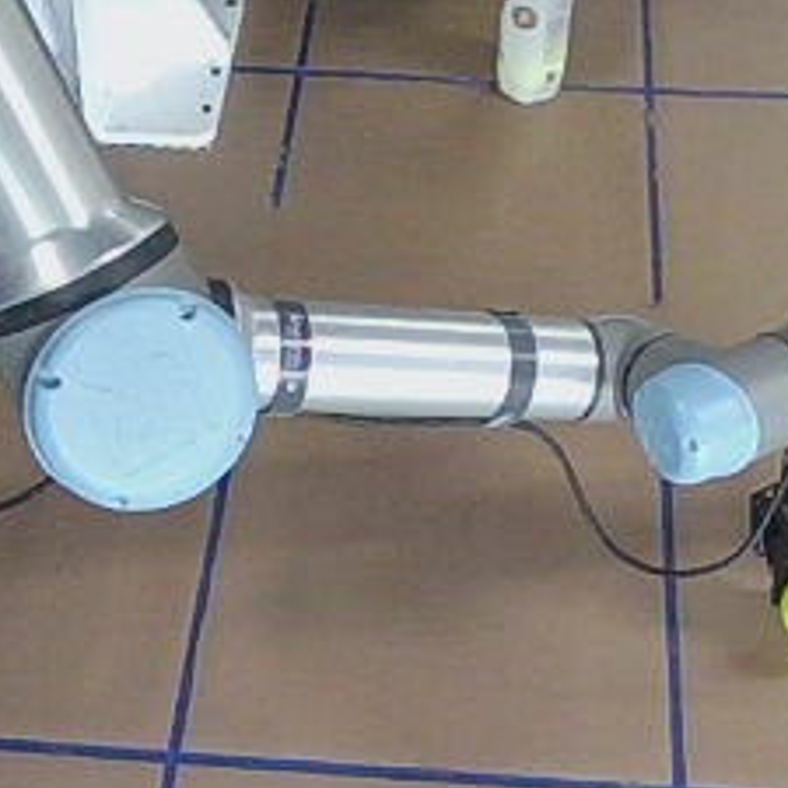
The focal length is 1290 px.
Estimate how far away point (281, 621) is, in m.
1.089
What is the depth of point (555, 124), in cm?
142.7
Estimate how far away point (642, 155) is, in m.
1.403
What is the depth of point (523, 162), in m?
1.405
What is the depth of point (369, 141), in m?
1.417
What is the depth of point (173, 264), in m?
0.656
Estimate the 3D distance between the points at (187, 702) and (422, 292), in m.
0.469
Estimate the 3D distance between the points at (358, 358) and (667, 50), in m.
0.827
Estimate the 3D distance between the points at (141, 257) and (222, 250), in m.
0.696
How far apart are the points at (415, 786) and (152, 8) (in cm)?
85.1
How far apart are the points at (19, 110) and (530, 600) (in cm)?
64.2
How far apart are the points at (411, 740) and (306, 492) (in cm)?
24.9
